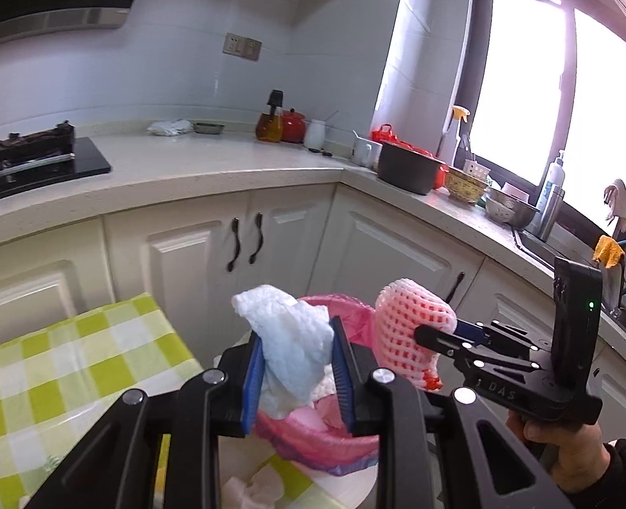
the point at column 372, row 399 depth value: 7.2 cm
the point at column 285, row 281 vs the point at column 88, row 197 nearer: the point at column 88, row 197
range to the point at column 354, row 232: 75.7 cm
